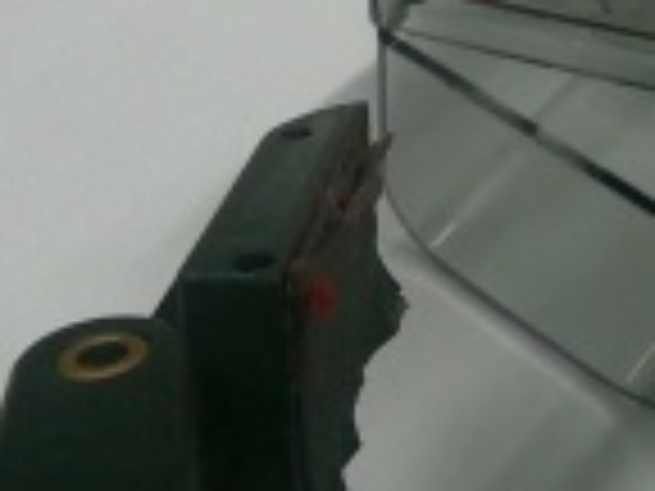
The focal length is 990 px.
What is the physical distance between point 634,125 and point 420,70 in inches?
2.51

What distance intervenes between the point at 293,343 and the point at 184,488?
17 millimetres

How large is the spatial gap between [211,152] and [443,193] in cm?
4.8

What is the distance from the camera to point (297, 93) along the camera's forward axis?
0.182m

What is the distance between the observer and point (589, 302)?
15.2cm

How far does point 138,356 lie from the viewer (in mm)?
72

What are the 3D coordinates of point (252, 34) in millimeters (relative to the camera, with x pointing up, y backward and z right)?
(40, -190, -14)

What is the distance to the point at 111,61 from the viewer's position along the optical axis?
187 mm

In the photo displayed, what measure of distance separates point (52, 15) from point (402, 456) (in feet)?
0.355

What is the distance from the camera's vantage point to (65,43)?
0.622 feet

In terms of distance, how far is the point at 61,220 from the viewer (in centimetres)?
16.9

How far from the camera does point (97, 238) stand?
16.6 centimetres

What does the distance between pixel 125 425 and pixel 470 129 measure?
74 mm

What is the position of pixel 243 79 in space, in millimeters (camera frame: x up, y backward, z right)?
(31, -184, -15)

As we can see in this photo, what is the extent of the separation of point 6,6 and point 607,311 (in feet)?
0.412

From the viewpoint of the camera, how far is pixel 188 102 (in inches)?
7.13

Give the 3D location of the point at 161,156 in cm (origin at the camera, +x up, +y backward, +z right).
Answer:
(1.5, -17.5, -2.8)

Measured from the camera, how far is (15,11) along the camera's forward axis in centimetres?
19.4
